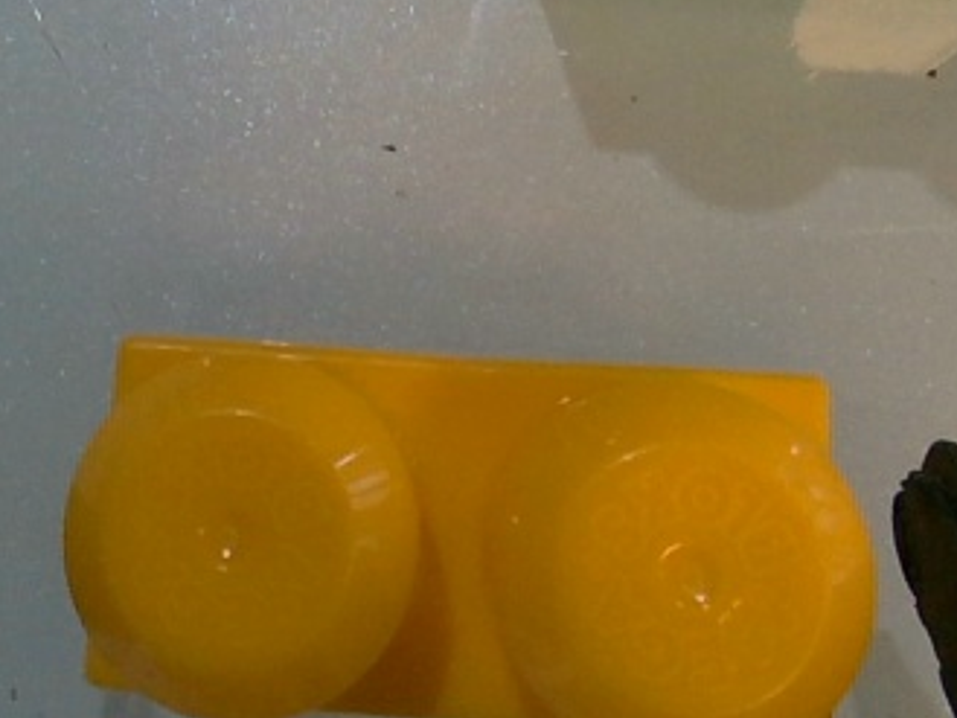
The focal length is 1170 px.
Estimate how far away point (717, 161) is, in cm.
14.4
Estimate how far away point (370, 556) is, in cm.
7.9
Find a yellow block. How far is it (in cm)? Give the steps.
Position in the image: (615, 556)
Edge pixels: (68, 530), (872, 580)
Apparent size = √((872 - 68)² + (580 - 530)²) = 806 px
Physical size ≈ 5.5 cm
Depth = focal length · physical size / apparent size = 1170 · 5.5 / 806 = 8.0 cm
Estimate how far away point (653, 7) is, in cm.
14.9
